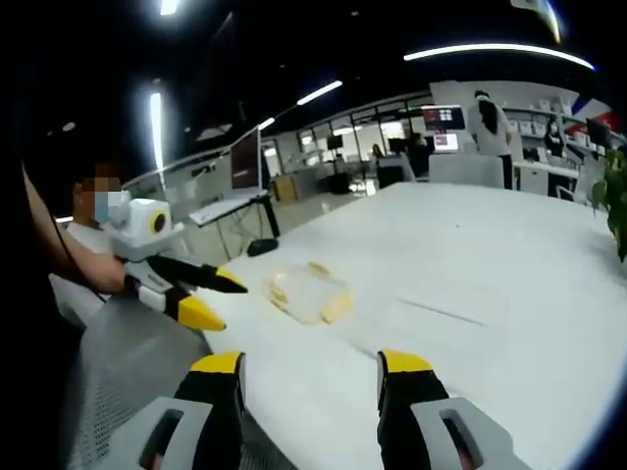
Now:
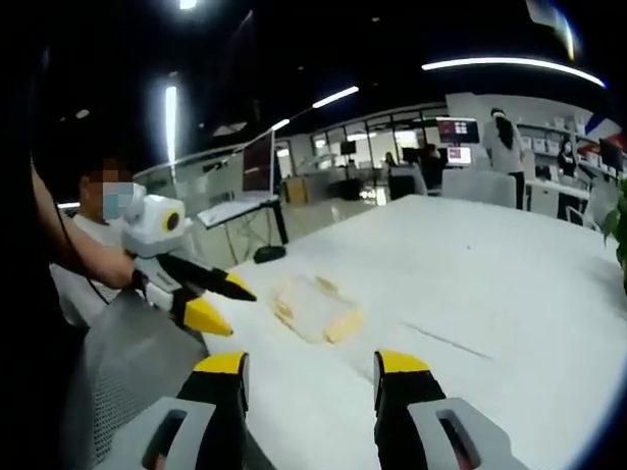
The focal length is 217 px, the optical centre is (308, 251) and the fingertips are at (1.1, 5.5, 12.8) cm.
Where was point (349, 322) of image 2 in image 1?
[343, 303]
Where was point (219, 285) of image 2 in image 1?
[211, 281]
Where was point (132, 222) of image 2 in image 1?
[119, 228]
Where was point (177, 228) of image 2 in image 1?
[165, 230]
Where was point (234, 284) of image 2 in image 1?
[226, 279]
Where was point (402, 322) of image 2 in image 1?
[396, 299]
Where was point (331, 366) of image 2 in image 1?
[327, 346]
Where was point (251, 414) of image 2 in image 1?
[250, 403]
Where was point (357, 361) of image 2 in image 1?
[354, 338]
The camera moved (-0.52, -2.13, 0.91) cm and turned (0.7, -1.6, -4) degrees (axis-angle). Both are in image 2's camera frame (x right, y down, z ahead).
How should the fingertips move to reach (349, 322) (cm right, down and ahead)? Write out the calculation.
In image 1: (343, 303)
Lens distortion: too large to triangulate
Estimated depth ~ 32.3 cm
Right of the camera ~ 6.3 cm
Down from the camera ~ 11.3 cm
Offset = (right, down, depth) - fingertips = (6.3, 11.3, 32.3) - (1.1, 5.5, 12.8) = (5.2, 5.8, 19.5) cm
Would the fingertips close on that exact spot? no
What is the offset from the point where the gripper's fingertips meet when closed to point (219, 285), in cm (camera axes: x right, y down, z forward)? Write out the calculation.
In image 1: (211, 281)
Lens distortion: too large to triangulate
Estimated depth ~ 25.2 cm
Right of the camera ~ -11.1 cm
Down from the camera ~ 4.3 cm
Offset = (right, down, depth) - fingertips = (-11.1, 4.3, 25.2) - (1.1, 5.5, 12.8) = (-12.2, -1.2, 12.4) cm
Would the fingertips close on that exact spot? no
